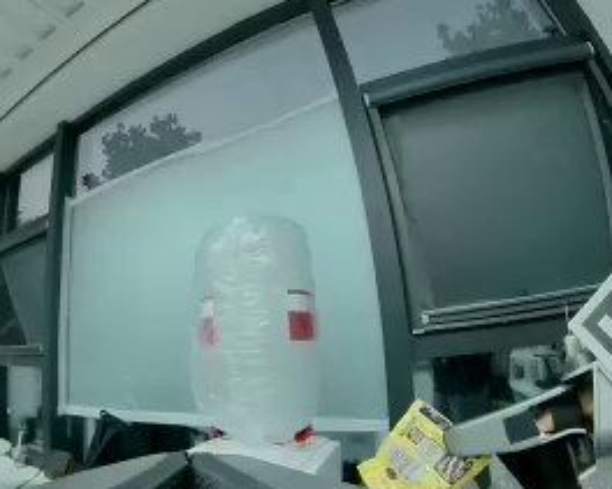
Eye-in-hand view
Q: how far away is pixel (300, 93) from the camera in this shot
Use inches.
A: about 63.8 inches
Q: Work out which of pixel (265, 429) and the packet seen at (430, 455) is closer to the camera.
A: the packet seen at (430, 455)
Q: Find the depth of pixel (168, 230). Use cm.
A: about 163.5 centimeters
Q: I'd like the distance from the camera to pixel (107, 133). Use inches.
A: about 80.7 inches
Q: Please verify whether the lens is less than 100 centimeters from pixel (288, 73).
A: no
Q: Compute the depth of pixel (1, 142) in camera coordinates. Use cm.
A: about 210.1 centimeters
